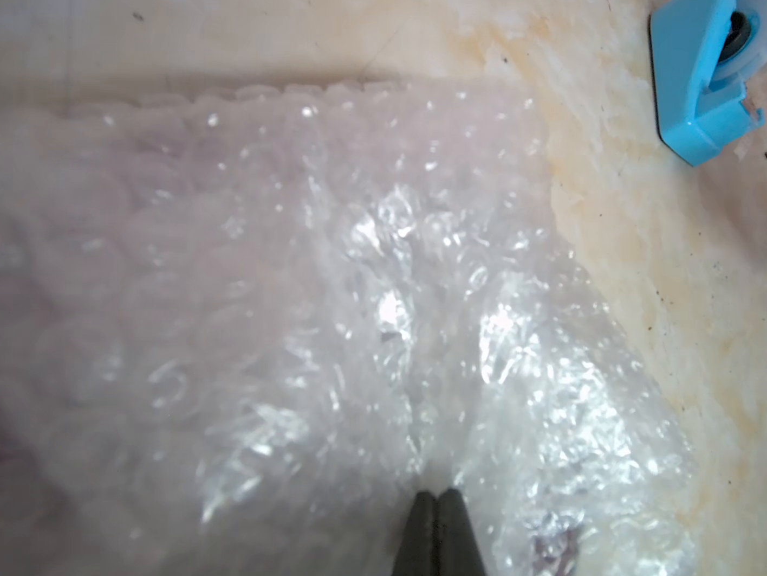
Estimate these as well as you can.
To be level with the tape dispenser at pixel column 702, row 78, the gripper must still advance 19.3 centimeters.
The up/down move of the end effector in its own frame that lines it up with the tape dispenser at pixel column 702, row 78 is 10.2 centimeters up.
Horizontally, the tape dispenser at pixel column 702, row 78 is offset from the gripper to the right.
